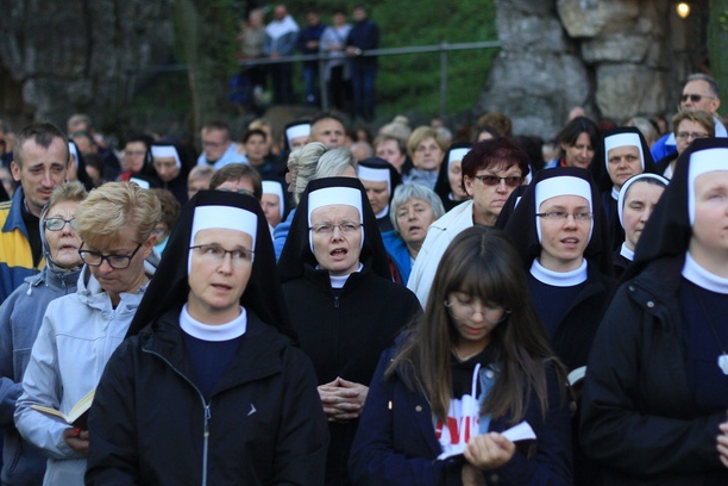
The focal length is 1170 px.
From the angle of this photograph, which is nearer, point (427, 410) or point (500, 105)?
point (427, 410)

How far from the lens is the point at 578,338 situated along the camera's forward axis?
203 inches

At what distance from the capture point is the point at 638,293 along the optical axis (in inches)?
168

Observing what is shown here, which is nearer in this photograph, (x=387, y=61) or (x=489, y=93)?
(x=489, y=93)

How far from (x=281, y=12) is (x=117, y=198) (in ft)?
55.3

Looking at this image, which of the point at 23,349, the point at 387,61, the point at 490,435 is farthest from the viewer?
the point at 387,61

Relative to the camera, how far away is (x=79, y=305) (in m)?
5.15

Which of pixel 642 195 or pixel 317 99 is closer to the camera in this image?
pixel 642 195

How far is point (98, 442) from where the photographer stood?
4.39 m

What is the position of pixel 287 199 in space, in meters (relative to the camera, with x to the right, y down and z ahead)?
(-0.59, -0.34, 9.00)

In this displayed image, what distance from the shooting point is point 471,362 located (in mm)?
4513

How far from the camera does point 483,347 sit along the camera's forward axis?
4579 millimetres

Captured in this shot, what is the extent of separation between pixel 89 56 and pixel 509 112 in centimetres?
1084

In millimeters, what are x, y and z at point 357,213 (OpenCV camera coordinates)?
(-32, -142, 5687)

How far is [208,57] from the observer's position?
18.6m

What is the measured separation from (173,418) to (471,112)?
15634mm

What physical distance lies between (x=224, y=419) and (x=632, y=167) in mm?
4225

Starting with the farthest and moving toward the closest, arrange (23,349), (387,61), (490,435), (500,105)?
1. (387,61)
2. (500,105)
3. (23,349)
4. (490,435)

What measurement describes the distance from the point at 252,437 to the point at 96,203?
4.62ft

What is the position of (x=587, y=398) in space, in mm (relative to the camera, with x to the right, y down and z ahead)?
(829, 577, 4328)

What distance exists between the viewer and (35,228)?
275 inches

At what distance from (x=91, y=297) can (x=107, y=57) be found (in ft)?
69.7

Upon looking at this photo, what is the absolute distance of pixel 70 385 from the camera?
197 inches
